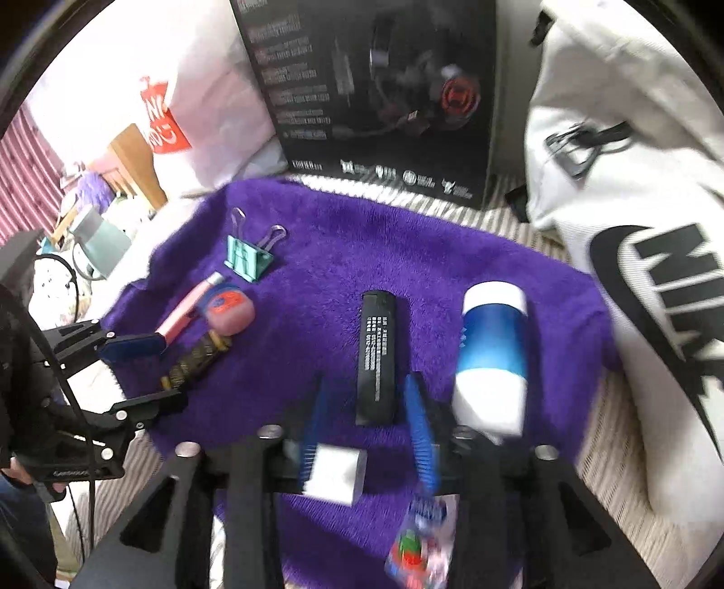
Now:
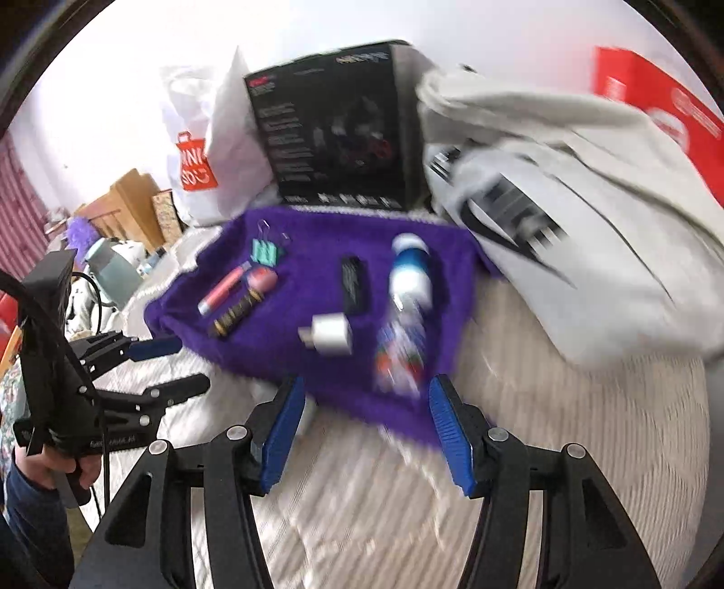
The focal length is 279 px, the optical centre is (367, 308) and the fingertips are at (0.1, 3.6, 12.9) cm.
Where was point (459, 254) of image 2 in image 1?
[578, 330]
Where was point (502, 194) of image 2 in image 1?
[680, 253]
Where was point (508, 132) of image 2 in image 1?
[698, 140]
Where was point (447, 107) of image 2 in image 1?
[618, 49]
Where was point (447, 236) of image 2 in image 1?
[558, 282]
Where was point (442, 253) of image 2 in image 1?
[545, 313]
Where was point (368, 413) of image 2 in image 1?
out of view
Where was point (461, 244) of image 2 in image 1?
[581, 307]
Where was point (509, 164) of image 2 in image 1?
[697, 199]
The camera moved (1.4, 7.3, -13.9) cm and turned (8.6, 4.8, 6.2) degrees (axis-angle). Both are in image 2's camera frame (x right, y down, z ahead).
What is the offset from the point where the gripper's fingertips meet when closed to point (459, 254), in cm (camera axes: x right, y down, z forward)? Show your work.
Same point in image 1: (578, 330)
Lens distortion: noticeable, but triangulation still works here
Corrected for the turn = (578, 330) rotated by (-8.6, -4.8, -6.2) degrees = (550, 349)
Parallax in y = 349 − 254 = 95 px
Pixels from centre = 349 − 308 = 41 px
Depth = (focal length × move down − pixels from centre × move ahead) ÷ parallax = (279 × 7.3 − 41 × (-13.9)) ÷ 95 = (2036.7 − (-569.9)) ÷ 95 = 2606.6 ÷ 95 = 27.4 cm
Right of the camera ≈ 9.6 cm
Down from the camera ≈ -5.5 cm
Offset = (right, down, depth) − fingertips = (9.6, -5.5, 27.4) − (0.1, 3.6, 12.9) = (9.5, -9.1, 14.5) cm
Between the fingers? no
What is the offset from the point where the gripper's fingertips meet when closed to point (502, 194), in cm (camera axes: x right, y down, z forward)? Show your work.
Same point in image 1: (680, 253)
Lens distortion: too large to triangulate
Estimated depth ≈ 20.9 cm
Right of the camera ≈ 11.8 cm
Down from the camera ≈ -9.9 cm
Offset = (right, down, depth) − fingertips = (11.8, -9.9, 20.9) − (0.1, 3.6, 12.9) = (11.7, -13.5, 8.0) cm
Between the fingers? no
